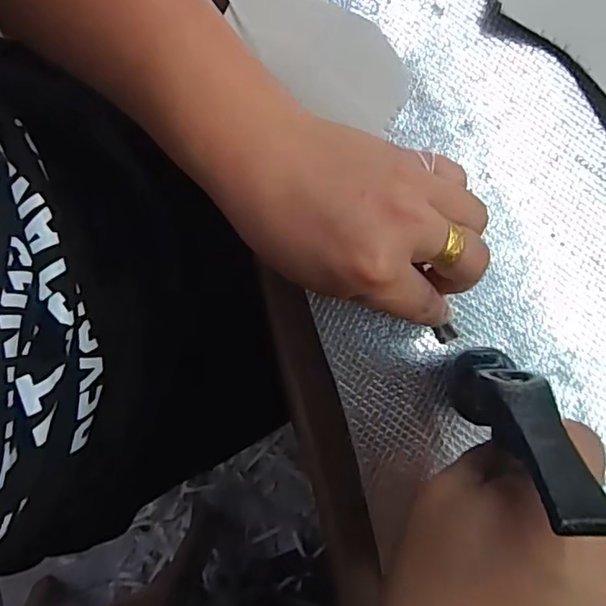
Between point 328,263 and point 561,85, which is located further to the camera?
point 561,85

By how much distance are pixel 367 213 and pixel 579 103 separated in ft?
0.550

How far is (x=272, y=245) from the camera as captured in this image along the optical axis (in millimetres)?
237

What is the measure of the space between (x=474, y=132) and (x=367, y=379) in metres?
0.145

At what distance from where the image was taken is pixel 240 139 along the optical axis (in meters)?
0.223

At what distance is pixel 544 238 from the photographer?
0.956 feet

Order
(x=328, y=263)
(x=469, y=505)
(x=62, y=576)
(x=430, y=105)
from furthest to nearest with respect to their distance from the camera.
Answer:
(x=62, y=576), (x=430, y=105), (x=328, y=263), (x=469, y=505)

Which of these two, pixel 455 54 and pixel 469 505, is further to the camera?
pixel 455 54

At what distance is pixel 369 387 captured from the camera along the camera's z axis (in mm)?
293

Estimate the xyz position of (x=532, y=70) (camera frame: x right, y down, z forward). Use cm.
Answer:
(13.0, -13.1, 28.7)

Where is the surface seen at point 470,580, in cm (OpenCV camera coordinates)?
(5.2, 8.2, 18.5)

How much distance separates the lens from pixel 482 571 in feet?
0.607

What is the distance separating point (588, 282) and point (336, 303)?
136 millimetres

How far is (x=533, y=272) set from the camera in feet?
0.956

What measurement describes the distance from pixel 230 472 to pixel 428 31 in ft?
2.857

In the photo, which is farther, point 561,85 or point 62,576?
point 62,576

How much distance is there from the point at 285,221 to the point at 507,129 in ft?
0.489

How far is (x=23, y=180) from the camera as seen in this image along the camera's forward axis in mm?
258

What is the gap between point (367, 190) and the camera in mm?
218

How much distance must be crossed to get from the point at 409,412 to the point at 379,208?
12.5 centimetres

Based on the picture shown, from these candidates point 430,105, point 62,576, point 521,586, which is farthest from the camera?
point 62,576

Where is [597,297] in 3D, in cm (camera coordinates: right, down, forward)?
(15.9, -0.4, 29.2)

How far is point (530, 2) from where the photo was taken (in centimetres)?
27.1
